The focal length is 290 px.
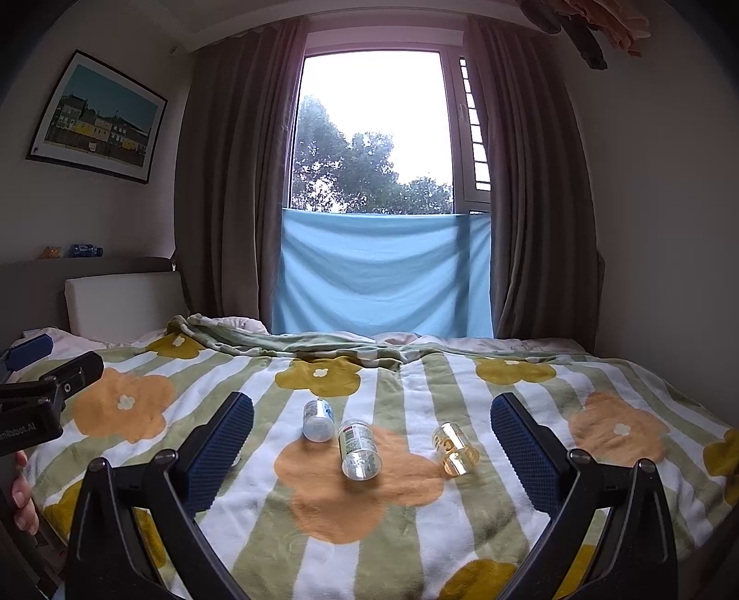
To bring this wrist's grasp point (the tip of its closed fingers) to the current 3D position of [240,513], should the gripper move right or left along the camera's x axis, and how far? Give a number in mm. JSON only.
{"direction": "left", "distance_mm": 175}

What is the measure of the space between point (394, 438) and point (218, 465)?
1.594 ft

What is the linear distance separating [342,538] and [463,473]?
0.728 ft

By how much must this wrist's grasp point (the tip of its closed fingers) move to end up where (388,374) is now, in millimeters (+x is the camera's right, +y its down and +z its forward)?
(51, 129, 654)

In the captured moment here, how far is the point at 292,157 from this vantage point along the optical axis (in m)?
1.300

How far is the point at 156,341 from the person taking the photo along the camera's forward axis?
78.8 cm

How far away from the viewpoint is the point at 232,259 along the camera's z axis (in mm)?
1145

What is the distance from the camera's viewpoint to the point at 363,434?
0.438 meters

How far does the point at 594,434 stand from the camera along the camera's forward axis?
41.3 cm

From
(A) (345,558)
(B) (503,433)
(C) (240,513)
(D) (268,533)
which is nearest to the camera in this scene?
(B) (503,433)

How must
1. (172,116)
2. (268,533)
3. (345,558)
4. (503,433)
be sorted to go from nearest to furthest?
(503,433) < (345,558) < (268,533) < (172,116)

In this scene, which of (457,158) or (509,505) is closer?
(509,505)

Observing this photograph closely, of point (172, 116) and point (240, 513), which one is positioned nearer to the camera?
point (240, 513)

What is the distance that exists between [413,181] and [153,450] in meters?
1.476

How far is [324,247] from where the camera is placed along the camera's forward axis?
1347mm

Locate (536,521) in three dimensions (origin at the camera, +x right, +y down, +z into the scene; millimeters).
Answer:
(224, 278, 257)

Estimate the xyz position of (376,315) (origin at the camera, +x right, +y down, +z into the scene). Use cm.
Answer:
(3.0, 0.1, 137.7)

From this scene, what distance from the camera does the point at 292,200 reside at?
4.422 ft

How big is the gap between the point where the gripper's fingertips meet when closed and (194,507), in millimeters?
92

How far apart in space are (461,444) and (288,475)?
0.914ft

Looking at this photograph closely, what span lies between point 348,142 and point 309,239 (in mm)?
568

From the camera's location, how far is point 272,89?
40.63 inches

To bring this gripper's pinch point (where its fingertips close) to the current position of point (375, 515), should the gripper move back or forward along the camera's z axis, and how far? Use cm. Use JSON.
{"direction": "forward", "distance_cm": 18.4}

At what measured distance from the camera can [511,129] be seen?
1.013m

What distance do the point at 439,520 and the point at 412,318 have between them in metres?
1.117

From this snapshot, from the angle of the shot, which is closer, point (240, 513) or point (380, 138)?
point (240, 513)

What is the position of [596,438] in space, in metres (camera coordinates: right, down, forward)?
(0.461, 0.251, 0.398)
